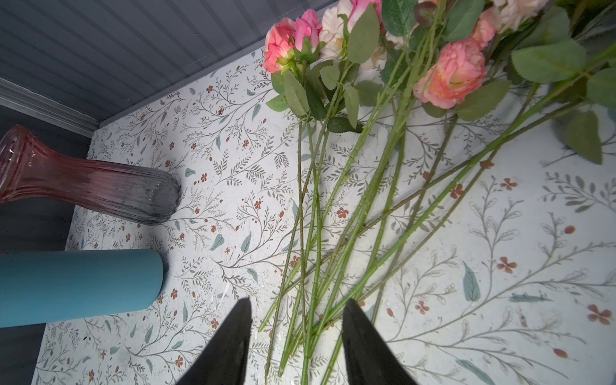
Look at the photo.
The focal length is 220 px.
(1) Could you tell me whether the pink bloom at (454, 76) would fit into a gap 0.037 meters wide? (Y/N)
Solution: N
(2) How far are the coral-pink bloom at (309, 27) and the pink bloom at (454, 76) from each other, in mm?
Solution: About 215 millimeters, straight-line.
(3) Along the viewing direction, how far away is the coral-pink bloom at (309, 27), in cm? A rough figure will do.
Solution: Somewhere near 33 centimeters.
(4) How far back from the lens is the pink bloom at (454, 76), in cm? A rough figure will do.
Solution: Depth: 22 centimeters.
